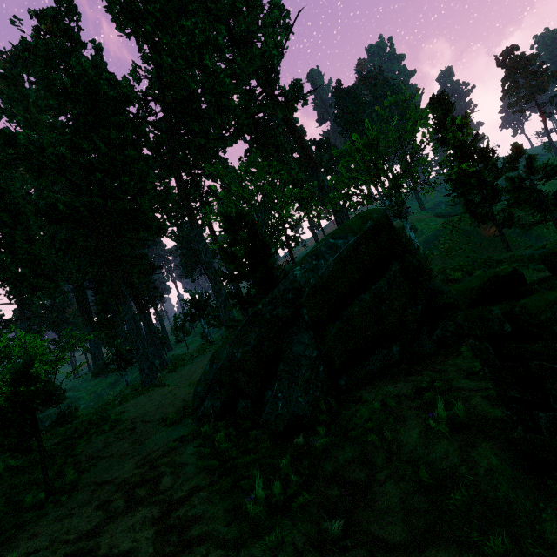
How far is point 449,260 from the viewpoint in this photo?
27.7m

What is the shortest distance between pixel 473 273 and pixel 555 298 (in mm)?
11418

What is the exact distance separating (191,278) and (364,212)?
5556 centimetres

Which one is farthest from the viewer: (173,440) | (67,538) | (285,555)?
(173,440)

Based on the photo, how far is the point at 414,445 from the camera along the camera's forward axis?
4.43m

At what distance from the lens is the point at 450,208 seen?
50312 mm

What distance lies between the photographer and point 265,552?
11.2ft

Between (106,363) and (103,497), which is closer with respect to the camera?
(103,497)

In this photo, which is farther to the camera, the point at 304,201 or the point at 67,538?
the point at 304,201

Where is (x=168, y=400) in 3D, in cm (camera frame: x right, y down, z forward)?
(-500, 556, 1266)

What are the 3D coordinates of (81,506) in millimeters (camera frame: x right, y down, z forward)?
(-4087, 4736, 5773)

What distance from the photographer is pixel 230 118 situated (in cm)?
3053

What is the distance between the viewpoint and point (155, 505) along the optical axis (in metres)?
5.12

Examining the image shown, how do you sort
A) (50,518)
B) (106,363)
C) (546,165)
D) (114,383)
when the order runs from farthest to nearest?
(114,383) > (106,363) > (546,165) > (50,518)

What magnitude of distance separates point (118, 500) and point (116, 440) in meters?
5.66

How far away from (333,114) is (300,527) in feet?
213

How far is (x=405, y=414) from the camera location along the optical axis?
17.0 ft

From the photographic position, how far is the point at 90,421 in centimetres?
1383

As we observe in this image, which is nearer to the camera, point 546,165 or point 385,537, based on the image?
point 385,537

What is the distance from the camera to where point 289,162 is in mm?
39281

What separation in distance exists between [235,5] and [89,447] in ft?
124

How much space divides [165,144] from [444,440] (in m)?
33.6

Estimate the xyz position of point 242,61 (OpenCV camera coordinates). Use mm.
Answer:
(-3759, -22599, 28984)
